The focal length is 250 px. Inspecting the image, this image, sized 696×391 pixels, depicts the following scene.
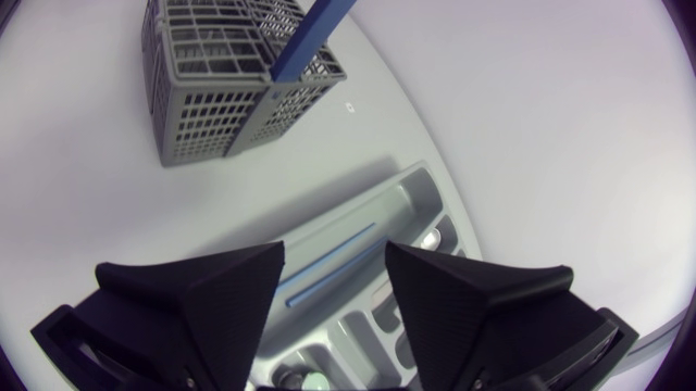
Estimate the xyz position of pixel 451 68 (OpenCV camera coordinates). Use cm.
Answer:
(27.5, -27.6, 50.7)

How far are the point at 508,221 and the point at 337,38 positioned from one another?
23.88 inches

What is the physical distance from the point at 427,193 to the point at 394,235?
0.087m

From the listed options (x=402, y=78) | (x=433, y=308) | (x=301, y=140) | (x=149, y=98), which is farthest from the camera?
(x=402, y=78)

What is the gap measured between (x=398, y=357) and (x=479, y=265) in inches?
10.17

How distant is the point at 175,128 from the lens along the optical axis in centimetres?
14.1

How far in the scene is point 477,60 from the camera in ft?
1.499

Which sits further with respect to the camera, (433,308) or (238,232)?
(238,232)

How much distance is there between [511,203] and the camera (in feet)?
1.650

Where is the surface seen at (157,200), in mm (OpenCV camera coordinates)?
(-157, 15, 173)

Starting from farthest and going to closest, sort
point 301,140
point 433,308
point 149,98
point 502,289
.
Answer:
point 301,140, point 149,98, point 433,308, point 502,289

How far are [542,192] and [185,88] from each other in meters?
0.663

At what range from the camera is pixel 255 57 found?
0.143 metres

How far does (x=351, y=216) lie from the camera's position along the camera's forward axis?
0.309m

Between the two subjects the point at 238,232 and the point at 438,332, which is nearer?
the point at 438,332

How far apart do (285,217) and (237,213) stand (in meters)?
0.052

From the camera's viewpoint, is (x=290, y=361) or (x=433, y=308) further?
(x=290, y=361)

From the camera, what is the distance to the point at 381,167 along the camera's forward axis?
0.393m

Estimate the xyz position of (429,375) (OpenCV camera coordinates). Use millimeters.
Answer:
(34, 72, 67)

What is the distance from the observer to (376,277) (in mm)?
234

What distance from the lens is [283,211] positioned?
0.832 feet

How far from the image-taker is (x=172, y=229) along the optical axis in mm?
174

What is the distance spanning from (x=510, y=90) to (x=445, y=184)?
0.275 meters
